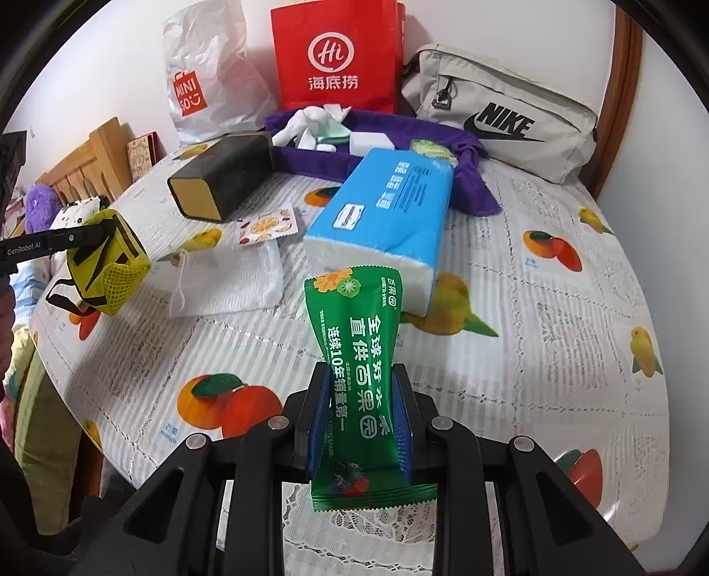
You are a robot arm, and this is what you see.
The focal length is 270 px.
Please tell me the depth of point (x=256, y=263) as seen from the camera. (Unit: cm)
Maybe 23.0 centimetres.
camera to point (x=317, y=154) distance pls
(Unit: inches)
11.5 inches.
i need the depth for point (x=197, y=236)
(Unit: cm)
About 26.0 centimetres from the camera.
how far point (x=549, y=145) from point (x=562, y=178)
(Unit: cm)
The distance is about 7.1 centimetres.
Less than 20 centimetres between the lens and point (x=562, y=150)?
nope
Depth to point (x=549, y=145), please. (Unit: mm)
It's about 315 millimetres away.
